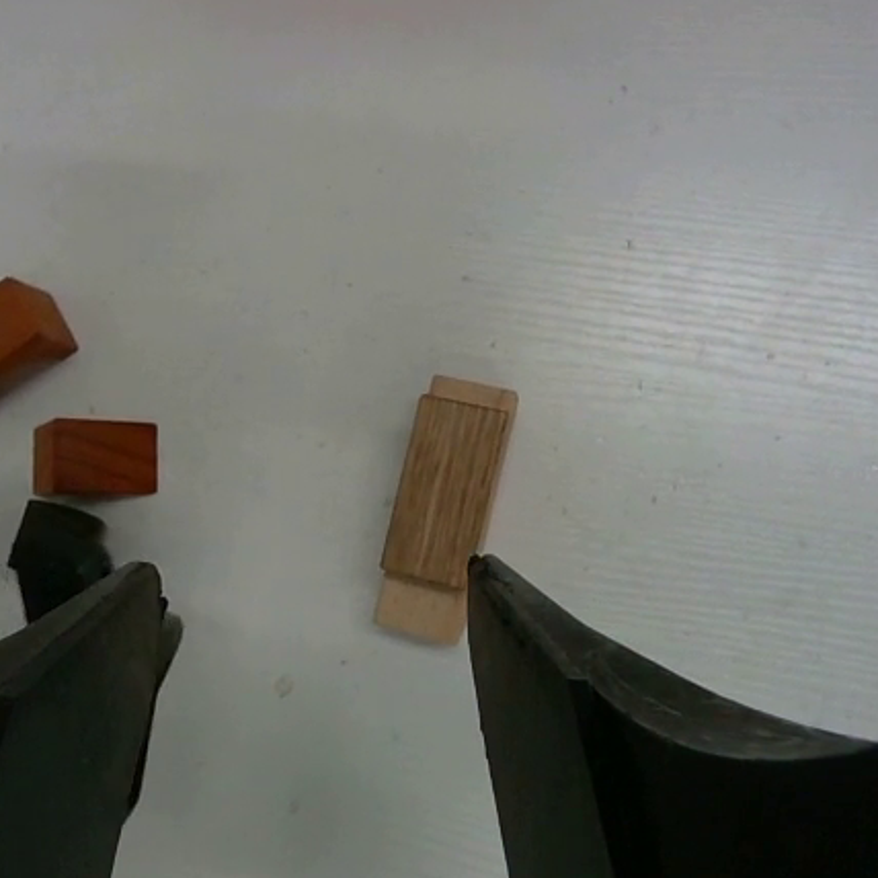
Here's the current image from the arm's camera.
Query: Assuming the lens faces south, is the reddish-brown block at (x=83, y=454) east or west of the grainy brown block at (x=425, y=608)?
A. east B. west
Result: A
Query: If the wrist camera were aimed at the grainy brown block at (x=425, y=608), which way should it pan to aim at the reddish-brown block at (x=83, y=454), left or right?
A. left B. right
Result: A
